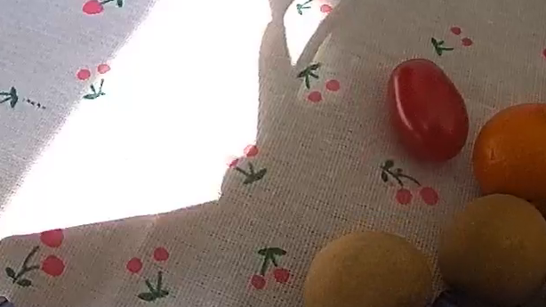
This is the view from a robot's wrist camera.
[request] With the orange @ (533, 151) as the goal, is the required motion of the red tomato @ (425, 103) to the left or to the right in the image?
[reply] right
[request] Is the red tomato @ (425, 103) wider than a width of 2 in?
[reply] no
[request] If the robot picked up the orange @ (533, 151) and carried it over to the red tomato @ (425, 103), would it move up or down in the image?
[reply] up
